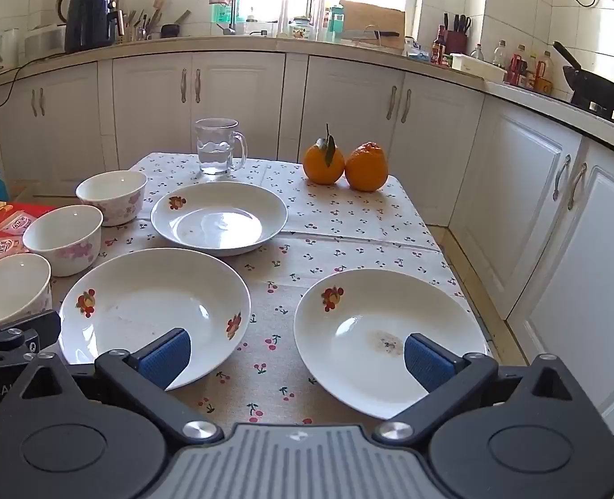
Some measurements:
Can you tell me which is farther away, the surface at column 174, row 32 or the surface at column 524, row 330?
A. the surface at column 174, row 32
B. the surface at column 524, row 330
A
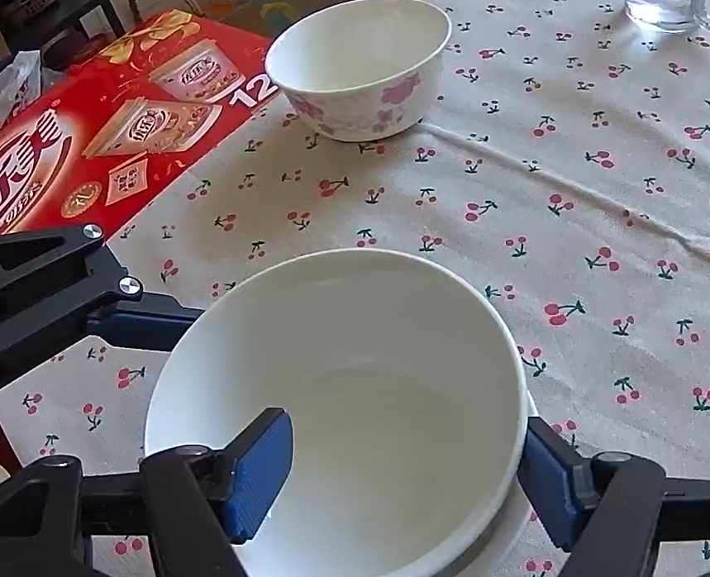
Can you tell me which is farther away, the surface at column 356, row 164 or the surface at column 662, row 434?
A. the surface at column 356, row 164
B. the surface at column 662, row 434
A
